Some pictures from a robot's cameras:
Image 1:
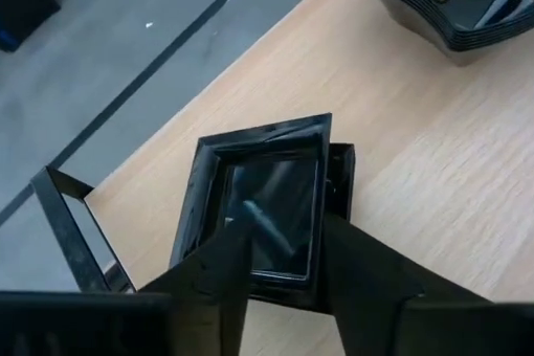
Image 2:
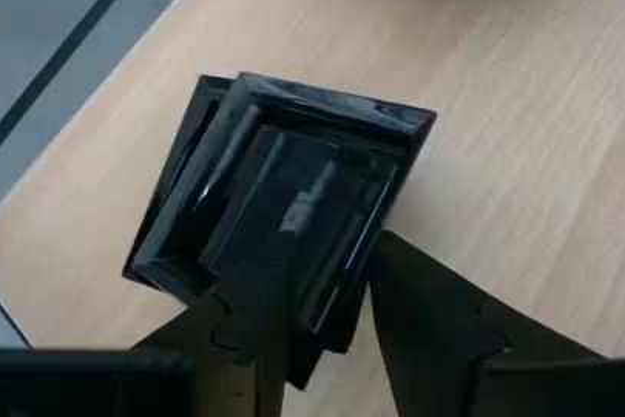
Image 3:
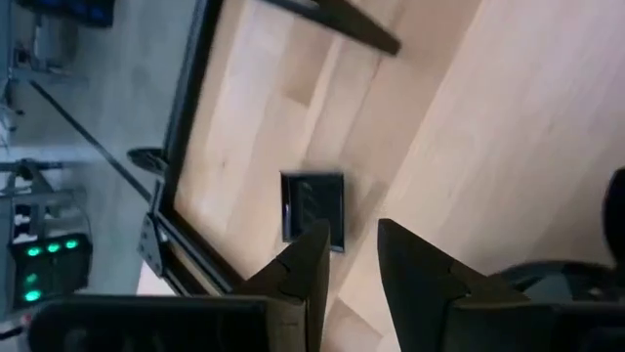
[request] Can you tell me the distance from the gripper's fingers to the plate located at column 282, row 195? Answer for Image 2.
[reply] about 17 mm
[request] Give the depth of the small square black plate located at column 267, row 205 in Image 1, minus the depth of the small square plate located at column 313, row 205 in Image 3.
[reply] -157 mm
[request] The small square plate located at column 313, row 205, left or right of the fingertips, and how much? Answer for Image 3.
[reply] left 13 mm
